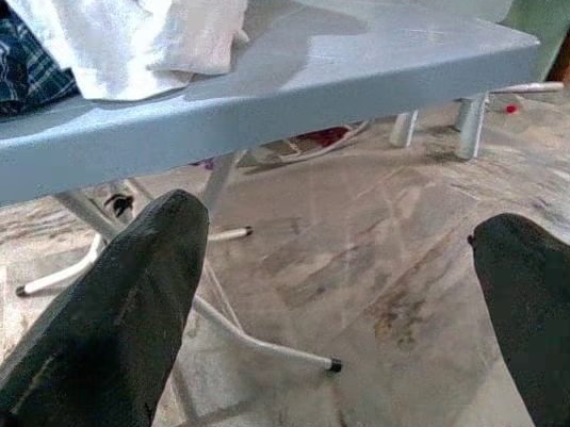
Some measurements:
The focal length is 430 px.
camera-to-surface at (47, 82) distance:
11.0 inches
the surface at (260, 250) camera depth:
48.5 inches
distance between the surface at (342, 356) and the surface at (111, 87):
33.2 inches
